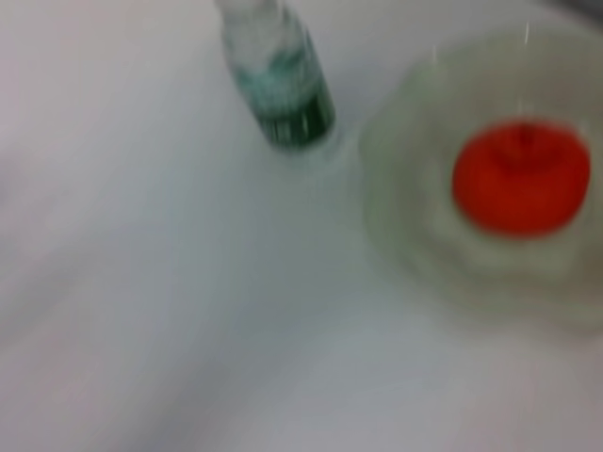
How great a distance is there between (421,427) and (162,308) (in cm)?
21.2

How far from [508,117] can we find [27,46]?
1.656ft

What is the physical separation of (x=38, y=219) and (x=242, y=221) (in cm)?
19.5

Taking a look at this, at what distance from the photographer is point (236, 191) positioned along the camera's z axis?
476mm

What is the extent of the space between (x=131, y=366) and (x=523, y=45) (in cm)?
36.8

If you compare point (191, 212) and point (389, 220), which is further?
point (191, 212)

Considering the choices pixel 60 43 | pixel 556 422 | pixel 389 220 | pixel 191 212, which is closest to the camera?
pixel 556 422

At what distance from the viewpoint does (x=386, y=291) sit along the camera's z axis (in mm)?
404

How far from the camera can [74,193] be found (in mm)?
517

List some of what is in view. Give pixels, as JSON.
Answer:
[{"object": "clear green-labelled bottle", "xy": [284, 79]}]

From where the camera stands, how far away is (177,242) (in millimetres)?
468

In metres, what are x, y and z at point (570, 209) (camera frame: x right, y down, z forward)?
(0.164, -0.011, 0.359)

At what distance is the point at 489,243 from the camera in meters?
0.395

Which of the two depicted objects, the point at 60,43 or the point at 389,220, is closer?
the point at 389,220

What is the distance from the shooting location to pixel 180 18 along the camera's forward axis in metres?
0.584

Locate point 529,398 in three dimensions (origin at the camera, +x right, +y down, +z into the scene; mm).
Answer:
(136, 105, 351)

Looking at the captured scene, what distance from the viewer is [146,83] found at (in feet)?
1.821

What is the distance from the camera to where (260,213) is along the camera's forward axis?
1.513 feet
